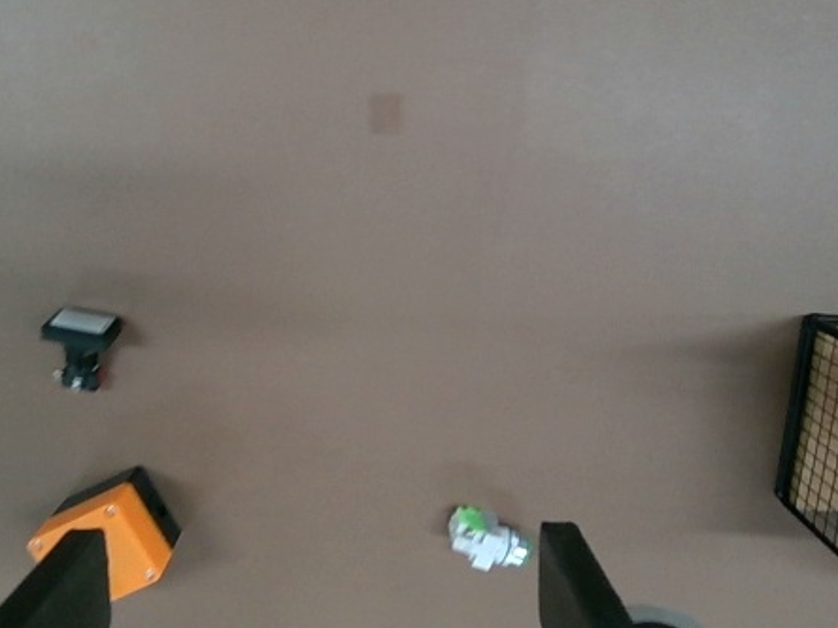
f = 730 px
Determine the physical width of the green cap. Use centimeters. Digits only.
3.8
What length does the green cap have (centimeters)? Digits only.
6.7
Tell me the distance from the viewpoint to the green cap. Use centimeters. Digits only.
56.5
